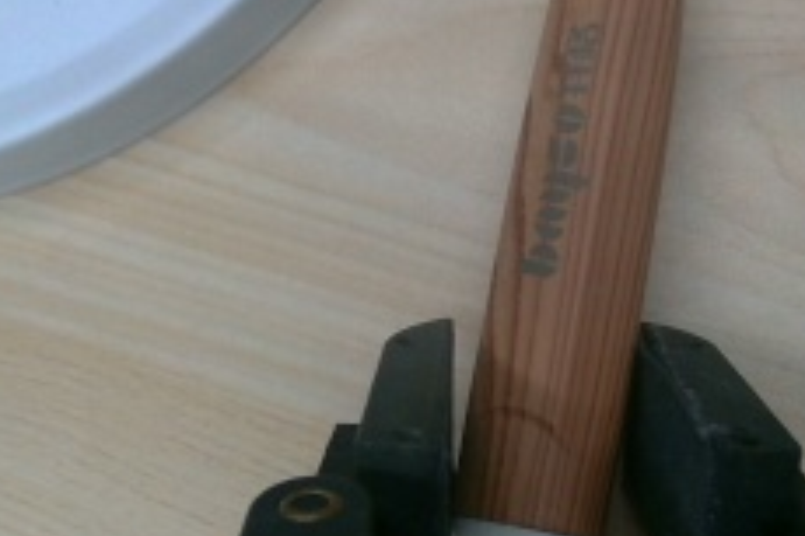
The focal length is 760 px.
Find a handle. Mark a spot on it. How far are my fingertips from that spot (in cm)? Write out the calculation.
Where the fingertips would meet: at (538, 380), depth ≈ 11.2 cm
Handle: at (558, 338), depth ≈ 8.3 cm
Forward = object depth - fingertip depth = 8.3 - 11.2 = -2.9 cm
Right of the fingertips ≈ 0.0 cm
Down from the fingertips ≈ -0.6 cm
Straight-line distance = sqrt(forward^2 + right^2 + down^2) = sqrt((-2.9)^2 + 0.0^2 + (-0.6)^2) = 3.0 cm
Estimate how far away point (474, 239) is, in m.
0.123
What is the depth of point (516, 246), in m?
0.087
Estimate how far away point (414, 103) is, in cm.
13.0
